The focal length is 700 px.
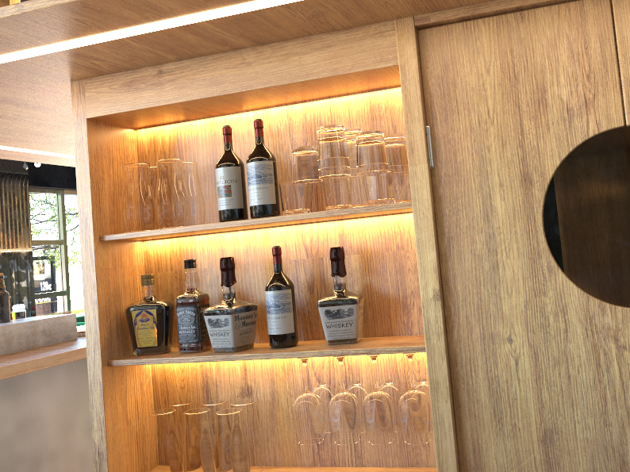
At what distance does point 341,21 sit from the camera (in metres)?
1.83

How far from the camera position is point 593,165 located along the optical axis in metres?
1.68

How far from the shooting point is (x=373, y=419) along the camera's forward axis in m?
1.92

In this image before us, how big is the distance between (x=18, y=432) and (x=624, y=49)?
3537mm

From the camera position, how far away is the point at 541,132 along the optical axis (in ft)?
5.64

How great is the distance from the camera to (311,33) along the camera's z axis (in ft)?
6.28

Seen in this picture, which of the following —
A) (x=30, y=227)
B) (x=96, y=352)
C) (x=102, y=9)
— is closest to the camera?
(x=102, y=9)

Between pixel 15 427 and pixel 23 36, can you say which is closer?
pixel 23 36

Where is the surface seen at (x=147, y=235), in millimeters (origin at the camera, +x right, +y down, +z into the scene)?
(-501, -4, 2173)

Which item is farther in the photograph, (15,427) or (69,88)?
(15,427)

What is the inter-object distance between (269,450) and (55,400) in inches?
90.8

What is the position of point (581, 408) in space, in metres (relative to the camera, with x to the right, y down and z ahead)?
(0.65, 0.42, 1.69)

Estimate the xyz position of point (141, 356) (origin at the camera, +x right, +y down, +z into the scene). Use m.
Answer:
(-0.53, 0.37, 2.25)

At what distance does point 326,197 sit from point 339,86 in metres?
0.33

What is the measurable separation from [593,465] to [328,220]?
991 mm

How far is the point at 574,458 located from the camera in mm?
1703

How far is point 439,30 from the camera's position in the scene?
1817mm

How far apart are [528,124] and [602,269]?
403 mm

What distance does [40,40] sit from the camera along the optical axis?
183 cm

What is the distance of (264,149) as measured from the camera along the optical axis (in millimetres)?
2075

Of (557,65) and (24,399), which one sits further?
(24,399)

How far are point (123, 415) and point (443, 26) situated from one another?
4.97 ft

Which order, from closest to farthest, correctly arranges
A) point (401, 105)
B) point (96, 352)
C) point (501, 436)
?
point (501, 436) → point (401, 105) → point (96, 352)
